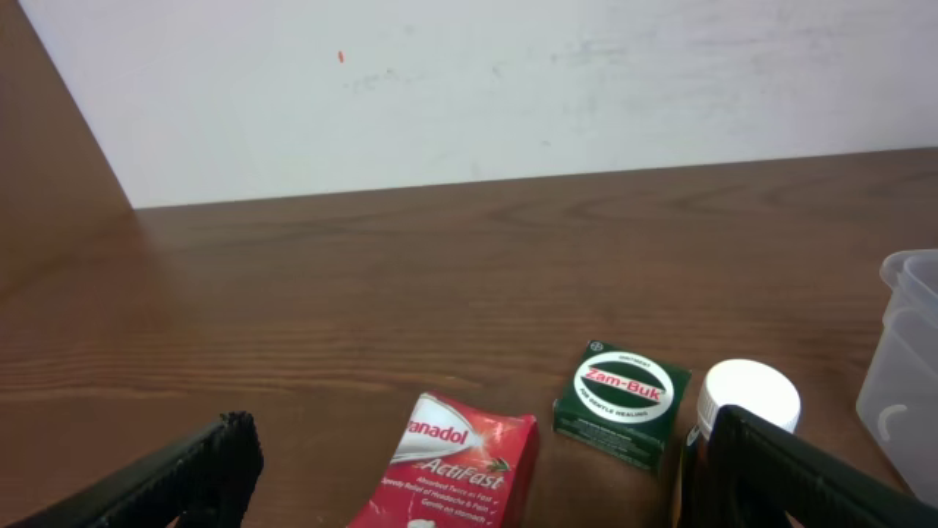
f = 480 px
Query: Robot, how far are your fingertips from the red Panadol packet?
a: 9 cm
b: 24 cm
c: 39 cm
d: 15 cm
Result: d
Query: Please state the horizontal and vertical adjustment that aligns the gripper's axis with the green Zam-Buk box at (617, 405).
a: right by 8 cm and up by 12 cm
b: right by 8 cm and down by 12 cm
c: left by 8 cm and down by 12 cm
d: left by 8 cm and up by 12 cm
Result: b
